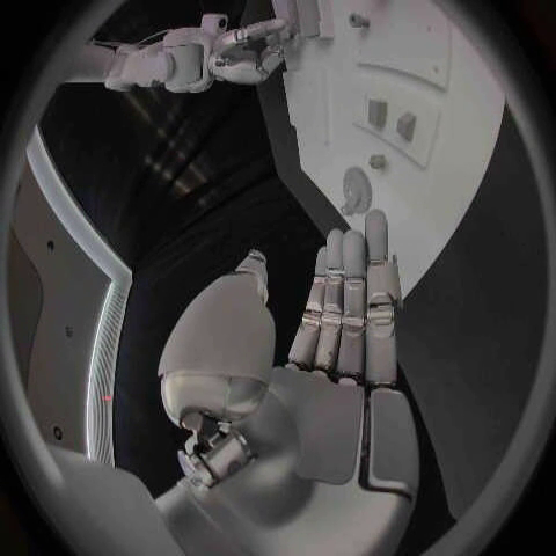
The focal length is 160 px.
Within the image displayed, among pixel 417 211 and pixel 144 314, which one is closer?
pixel 417 211

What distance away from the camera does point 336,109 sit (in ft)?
0.56

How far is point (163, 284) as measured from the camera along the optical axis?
1.15 m

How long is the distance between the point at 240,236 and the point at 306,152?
0.84 metres

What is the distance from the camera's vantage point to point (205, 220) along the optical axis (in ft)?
4.27

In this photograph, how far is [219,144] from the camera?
957mm

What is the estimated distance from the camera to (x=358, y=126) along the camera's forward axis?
0.15m

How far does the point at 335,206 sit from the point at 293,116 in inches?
7.76

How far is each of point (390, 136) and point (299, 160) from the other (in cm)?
30.7

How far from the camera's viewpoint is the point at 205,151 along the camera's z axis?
3.137 feet

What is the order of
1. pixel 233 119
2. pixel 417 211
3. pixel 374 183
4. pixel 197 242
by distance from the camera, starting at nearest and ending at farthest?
pixel 417 211 < pixel 374 183 < pixel 233 119 < pixel 197 242

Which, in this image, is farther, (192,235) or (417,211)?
(192,235)

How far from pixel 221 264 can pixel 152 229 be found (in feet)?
3.00

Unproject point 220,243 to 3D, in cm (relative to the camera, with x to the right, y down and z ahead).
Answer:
(-44.4, -21.7, 112.1)

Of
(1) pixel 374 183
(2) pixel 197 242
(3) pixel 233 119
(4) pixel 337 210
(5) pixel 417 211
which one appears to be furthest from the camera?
(2) pixel 197 242

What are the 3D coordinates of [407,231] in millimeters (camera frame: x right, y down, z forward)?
(159, -49, 156)

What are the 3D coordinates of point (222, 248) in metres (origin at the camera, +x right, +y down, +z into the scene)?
(-0.413, -0.184, 1.093)

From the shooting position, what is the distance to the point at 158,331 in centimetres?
96.4

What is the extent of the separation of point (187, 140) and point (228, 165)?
0.37 m

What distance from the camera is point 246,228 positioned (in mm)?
1107

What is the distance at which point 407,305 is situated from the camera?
20.4 cm

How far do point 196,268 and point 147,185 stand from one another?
0.72 metres

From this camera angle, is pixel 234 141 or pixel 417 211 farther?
pixel 234 141
